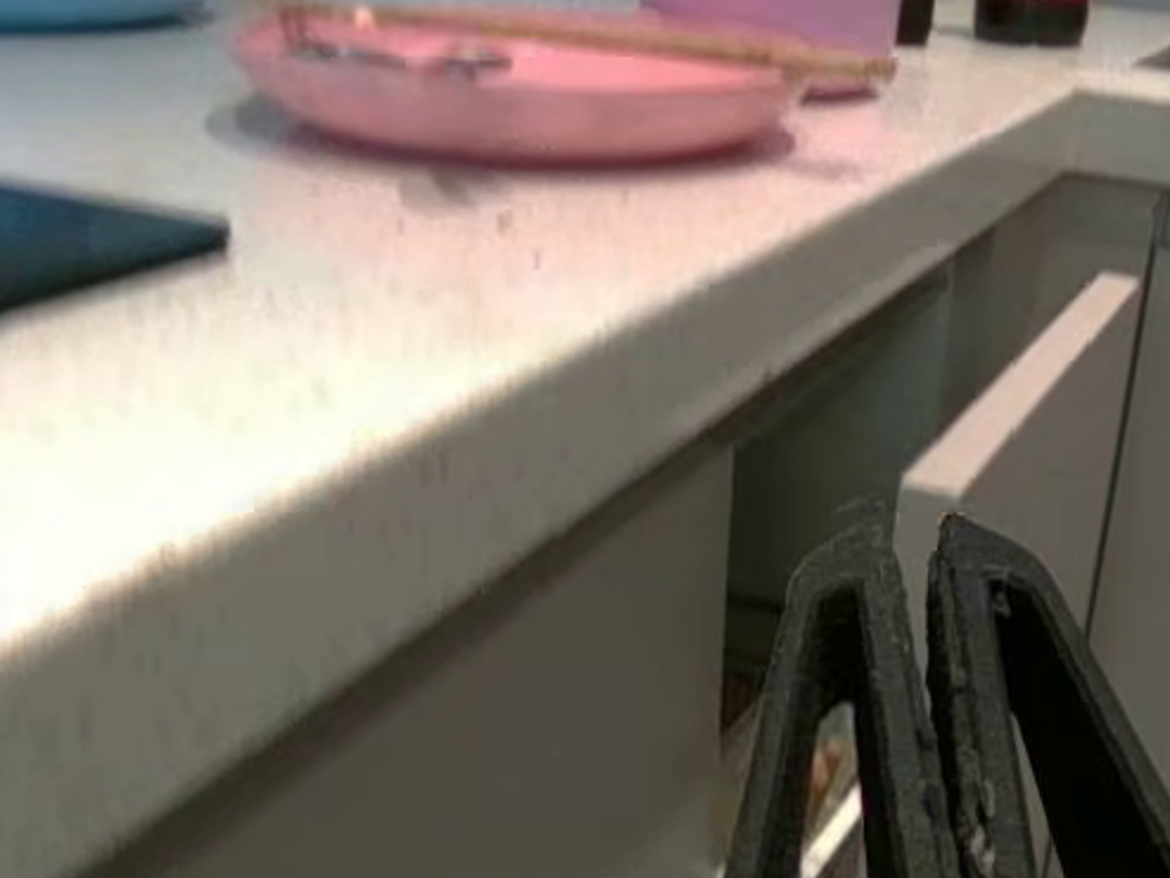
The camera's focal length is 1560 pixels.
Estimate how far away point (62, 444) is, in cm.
24.8
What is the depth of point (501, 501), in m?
0.303
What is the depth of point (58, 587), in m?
0.206
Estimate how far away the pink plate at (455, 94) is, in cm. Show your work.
Actual size ≈ 16.0 cm
Edge pixels: (242, 70), (765, 130)
Size in the image = √((765 − 242)² + (130 − 70)²) = 526 px
Depth = focal length × actual size / size in the image = 1560 × 16.0 / 526 = 47.5 cm
